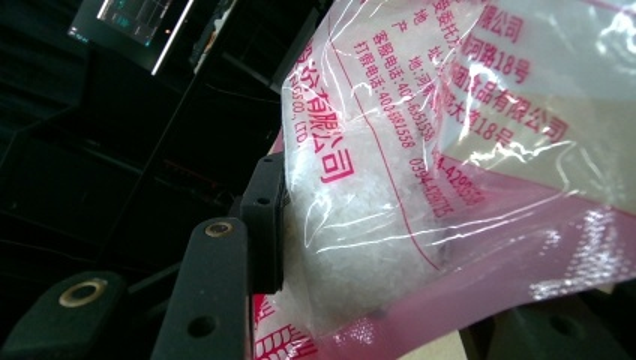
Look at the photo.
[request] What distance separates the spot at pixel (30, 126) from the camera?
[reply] Around 59.5 inches
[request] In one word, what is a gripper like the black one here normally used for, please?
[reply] Grasping
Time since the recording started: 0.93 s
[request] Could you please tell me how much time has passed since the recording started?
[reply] 0.93 s have passed since the recording started.
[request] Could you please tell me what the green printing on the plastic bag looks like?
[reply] The printing is pinkish-red, not green.
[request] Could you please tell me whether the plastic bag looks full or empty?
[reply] At least partly full
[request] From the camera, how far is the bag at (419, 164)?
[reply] Around 3.1 inches
